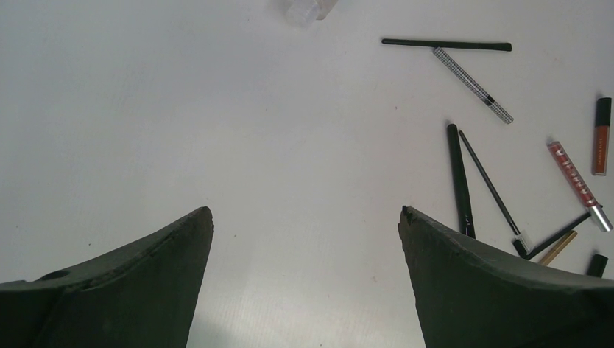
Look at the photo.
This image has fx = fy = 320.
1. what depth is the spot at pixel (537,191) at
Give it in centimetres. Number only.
39.7
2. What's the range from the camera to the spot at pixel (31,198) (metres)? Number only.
0.280
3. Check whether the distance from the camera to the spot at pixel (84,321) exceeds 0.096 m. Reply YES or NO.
NO
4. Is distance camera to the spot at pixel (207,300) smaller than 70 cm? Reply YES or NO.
YES
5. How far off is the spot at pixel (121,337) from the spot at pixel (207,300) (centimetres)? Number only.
25.2
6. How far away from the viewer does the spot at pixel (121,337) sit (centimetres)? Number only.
7.7
